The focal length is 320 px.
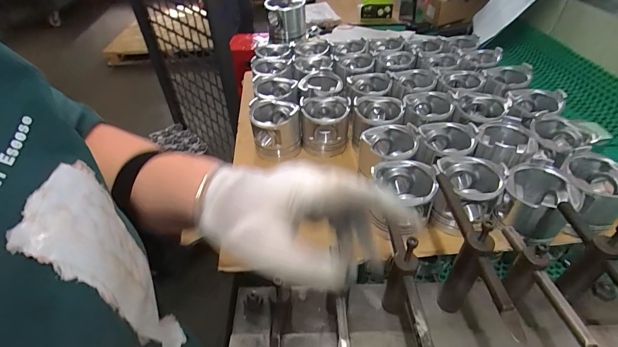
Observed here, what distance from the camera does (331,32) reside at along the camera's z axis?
130.2 cm

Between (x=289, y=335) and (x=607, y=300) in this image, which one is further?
(x=607, y=300)

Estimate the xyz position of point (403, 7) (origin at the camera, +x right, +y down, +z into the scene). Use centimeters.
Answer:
(46.4, -81.9, 160.4)

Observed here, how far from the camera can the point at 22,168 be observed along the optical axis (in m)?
0.154

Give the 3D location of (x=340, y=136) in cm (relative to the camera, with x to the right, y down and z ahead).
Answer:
(5.4, -6.4, 55.8)

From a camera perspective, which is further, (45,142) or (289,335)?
(289,335)

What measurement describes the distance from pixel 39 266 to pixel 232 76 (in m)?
1.125

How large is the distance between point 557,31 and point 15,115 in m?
1.472

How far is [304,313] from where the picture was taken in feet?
1.151

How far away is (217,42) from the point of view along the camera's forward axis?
111.1 cm

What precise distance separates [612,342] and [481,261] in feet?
0.584

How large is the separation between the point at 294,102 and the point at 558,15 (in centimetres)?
104.1

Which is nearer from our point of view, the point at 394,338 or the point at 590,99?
the point at 394,338

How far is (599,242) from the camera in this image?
0.998 feet

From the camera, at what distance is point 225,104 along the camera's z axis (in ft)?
4.150

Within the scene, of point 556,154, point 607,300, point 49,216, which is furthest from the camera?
point 556,154

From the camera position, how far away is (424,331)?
0.260 meters

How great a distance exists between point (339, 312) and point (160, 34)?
1546 mm

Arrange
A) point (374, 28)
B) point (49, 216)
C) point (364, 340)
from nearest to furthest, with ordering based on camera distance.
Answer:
1. point (49, 216)
2. point (364, 340)
3. point (374, 28)

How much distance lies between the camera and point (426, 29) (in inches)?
53.23

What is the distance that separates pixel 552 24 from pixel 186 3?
1242 mm

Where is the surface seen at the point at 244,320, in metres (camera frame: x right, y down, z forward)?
(-0.069, 0.156, 0.345)

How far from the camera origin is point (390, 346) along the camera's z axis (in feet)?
1.031
